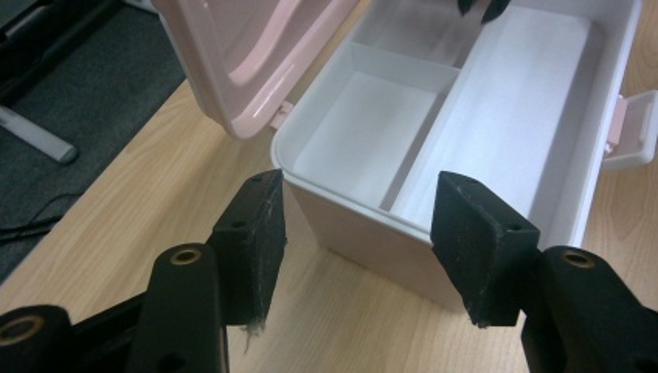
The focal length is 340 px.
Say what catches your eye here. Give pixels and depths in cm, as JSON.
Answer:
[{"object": "thin white divider wall", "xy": [430, 129], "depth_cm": 20.7}, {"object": "white tray", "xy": [497, 117], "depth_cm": 21.2}]

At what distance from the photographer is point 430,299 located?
26.2 centimetres

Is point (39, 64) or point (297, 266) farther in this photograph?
point (39, 64)

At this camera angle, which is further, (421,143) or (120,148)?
(120,148)

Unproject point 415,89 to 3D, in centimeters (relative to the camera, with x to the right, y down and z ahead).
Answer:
(5.9, -6.7, 23.0)

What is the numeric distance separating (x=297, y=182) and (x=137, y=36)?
5.411 feet

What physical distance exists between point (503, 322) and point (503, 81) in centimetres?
19.3

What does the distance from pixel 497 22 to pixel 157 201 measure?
0.341 meters

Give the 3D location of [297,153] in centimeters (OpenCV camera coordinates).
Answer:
(-2.0, -2.2, 21.4)

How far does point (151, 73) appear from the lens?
133.4 centimetres

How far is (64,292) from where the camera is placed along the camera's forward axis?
1.000 feet

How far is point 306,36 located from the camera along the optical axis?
8.63 inches

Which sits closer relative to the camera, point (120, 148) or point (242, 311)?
point (242, 311)

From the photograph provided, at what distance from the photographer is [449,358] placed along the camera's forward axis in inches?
9.66

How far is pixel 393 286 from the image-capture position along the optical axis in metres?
0.274

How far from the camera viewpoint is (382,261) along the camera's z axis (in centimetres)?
23.5

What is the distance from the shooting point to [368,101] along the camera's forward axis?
0.231m

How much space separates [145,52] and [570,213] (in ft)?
5.354
